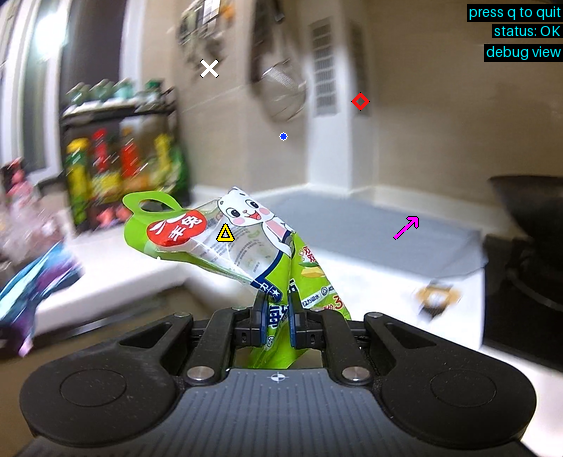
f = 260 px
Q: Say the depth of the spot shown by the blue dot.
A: 0.685 metres
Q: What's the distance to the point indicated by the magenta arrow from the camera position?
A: 0.554 metres
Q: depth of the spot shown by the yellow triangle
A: 0.147 metres
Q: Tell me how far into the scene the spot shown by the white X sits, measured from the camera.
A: 0.640 metres
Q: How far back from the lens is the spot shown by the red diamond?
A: 0.648 metres
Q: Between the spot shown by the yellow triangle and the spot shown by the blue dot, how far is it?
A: 0.602 metres
